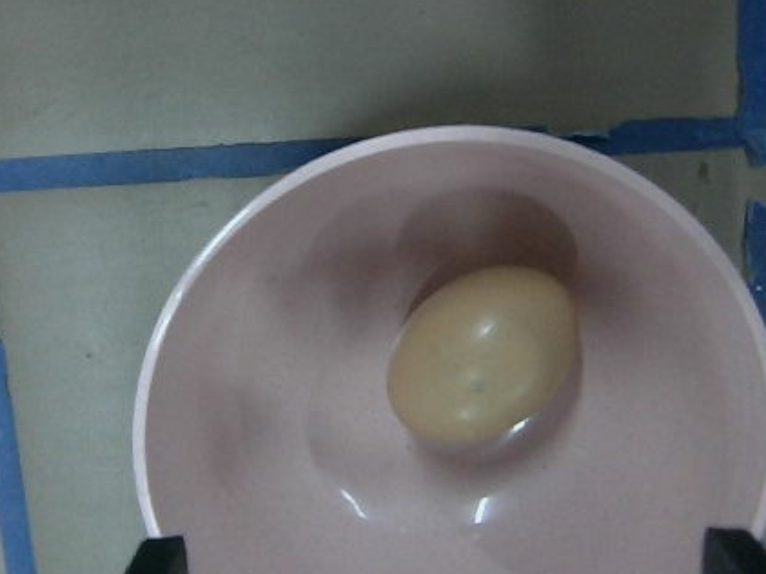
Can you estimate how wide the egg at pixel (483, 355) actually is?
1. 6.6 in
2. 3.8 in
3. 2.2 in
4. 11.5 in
3
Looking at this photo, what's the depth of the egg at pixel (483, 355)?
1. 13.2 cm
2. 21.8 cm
2
